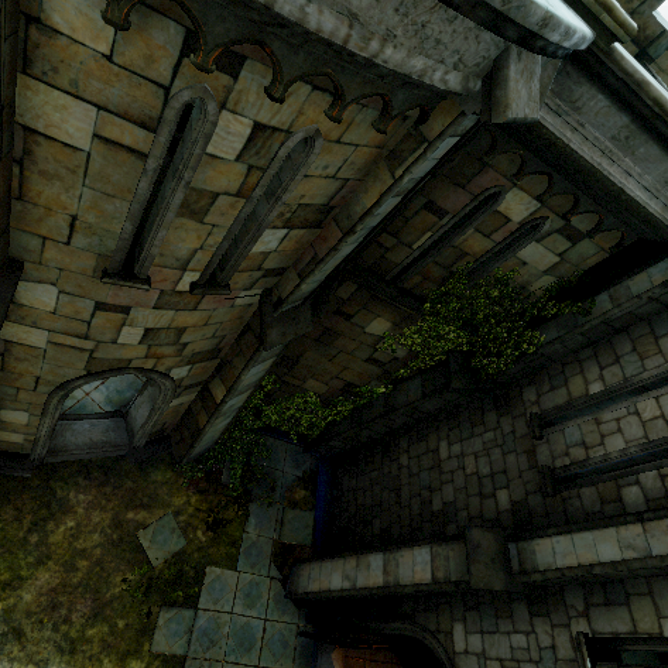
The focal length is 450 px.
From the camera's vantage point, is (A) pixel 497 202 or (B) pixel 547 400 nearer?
(A) pixel 497 202

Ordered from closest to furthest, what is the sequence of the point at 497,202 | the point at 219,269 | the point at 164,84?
the point at 164,84
the point at 219,269
the point at 497,202

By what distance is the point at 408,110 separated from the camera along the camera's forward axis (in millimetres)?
4064

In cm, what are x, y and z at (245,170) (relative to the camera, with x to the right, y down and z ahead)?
(-83, -151, 408)

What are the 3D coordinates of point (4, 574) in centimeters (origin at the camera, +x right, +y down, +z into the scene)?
(-590, 428, 803)

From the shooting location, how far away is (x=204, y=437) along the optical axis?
9.53 meters

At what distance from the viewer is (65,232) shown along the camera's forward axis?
14.5ft

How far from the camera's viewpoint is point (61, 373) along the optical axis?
6.57 metres

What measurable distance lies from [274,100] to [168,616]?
384 inches

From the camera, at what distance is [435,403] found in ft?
31.9

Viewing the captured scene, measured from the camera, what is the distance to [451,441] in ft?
31.3

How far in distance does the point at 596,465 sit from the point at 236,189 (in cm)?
653

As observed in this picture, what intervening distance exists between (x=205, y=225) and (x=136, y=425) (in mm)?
6370

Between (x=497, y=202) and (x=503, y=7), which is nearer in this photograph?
(x=503, y=7)

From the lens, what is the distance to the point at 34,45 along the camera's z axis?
2940mm

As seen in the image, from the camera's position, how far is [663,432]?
6402 mm

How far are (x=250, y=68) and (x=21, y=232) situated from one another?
9.57ft

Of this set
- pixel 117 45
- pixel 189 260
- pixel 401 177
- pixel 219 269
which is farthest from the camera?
pixel 219 269

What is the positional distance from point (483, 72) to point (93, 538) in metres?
10.3

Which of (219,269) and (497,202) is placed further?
(497,202)

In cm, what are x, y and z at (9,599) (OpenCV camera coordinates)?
(-573, 466, 791)

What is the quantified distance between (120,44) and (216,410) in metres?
6.52

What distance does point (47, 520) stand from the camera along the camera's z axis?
882cm
